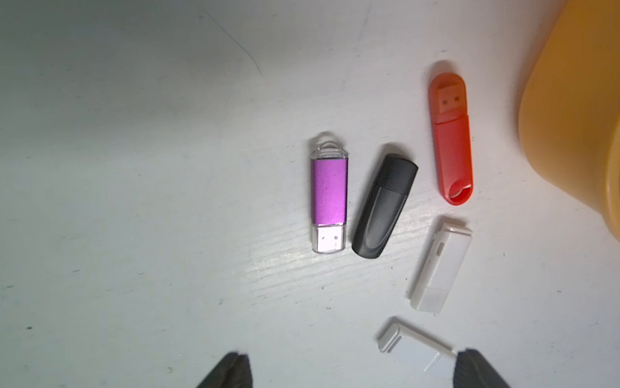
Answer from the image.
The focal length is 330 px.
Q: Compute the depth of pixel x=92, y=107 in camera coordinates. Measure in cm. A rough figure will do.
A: 14 centimetres
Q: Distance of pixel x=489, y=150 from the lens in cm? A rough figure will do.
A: 16 centimetres
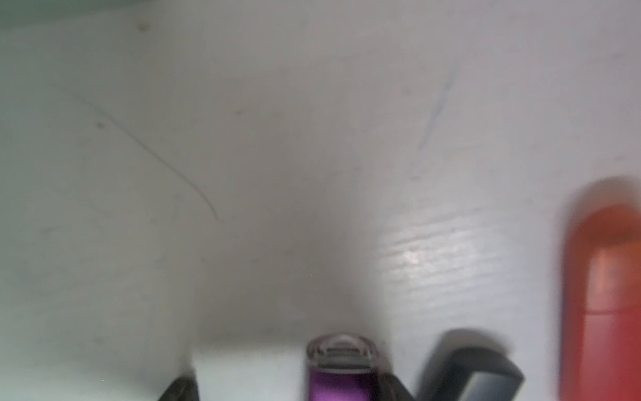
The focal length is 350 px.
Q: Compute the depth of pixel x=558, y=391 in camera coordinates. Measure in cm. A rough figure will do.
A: 10 centimetres
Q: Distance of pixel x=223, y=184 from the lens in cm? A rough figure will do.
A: 7 centimetres
